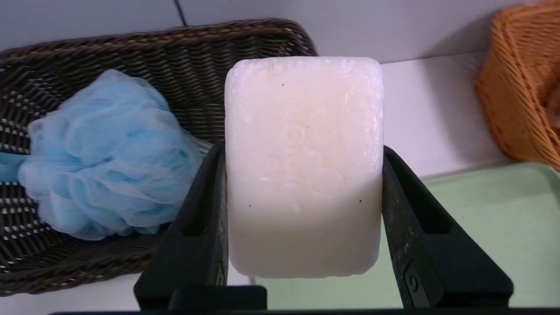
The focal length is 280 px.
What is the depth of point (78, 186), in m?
0.222
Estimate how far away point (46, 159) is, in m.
0.223
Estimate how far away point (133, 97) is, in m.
0.228
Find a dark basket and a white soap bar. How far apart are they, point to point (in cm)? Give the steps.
Dark basket: at (183, 57), depth ≈ 27.6 cm
White soap bar: at (304, 101), depth ≈ 10.9 cm
Difference in the image plane ≈ 12.9 cm
Depth difference = 27.6 − 10.9 = 16.7 cm
Distance = √(difference in the image plane² + depth difference²) = √(12.9² + 16.7²) = 21.1 cm
